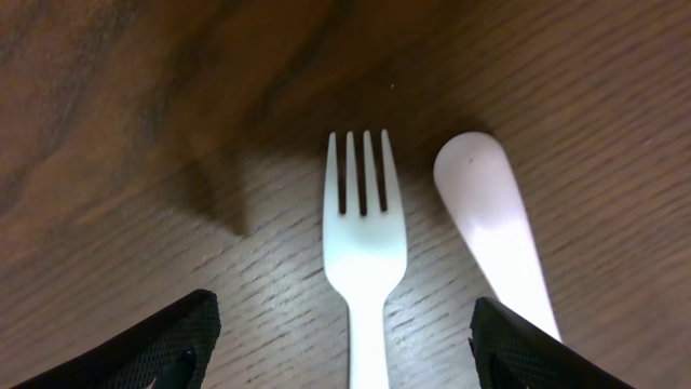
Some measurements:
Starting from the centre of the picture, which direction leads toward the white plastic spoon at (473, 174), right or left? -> Right
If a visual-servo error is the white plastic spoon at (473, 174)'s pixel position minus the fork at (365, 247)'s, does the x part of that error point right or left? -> Right
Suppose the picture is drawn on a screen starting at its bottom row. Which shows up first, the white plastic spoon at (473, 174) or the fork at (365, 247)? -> The fork
